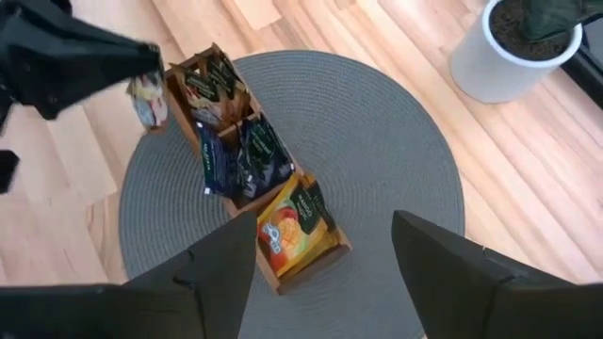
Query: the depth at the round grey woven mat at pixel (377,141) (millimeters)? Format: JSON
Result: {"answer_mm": 345}
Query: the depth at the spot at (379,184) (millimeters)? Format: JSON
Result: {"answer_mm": 332}
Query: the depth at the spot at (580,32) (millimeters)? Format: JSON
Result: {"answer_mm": 293}
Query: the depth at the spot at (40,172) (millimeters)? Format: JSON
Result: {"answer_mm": 349}
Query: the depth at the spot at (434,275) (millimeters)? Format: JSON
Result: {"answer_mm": 80}
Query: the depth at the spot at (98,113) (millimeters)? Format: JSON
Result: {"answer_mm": 367}
